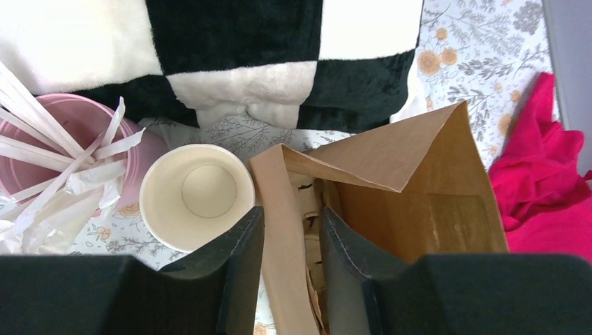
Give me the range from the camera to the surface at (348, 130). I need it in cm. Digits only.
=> 44.8
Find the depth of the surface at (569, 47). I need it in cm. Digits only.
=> 55.2
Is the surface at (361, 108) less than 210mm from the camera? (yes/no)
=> no
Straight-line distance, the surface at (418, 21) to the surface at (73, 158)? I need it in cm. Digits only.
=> 40.2
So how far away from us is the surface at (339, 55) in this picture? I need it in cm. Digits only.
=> 31.2
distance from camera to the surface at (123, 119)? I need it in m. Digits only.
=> 0.269
